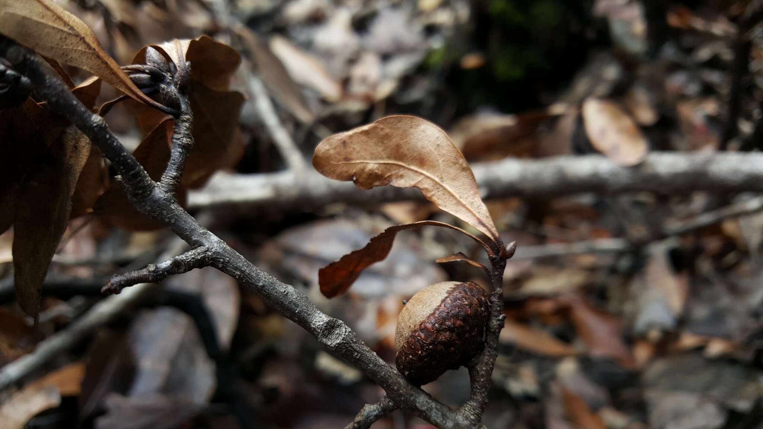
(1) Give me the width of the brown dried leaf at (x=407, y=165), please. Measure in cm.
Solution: 0.9 cm
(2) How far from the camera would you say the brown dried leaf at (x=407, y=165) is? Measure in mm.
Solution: 74 mm
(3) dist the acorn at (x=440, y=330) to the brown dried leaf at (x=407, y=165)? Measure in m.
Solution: 0.021 m
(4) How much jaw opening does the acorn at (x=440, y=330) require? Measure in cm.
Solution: 1.4 cm
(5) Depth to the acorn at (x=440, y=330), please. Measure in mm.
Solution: 67 mm
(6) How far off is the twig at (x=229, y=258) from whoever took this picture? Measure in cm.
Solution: 6.6 cm
